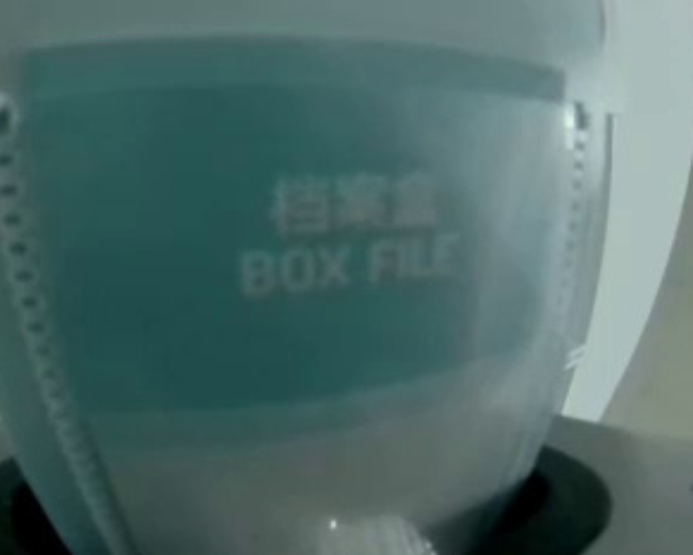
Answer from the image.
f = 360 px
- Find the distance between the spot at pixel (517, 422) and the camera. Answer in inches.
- 3.0 in
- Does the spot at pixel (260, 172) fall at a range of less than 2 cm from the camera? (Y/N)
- N
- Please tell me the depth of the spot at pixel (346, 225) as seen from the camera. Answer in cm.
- 4.9 cm
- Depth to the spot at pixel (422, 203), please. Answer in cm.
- 5.2 cm
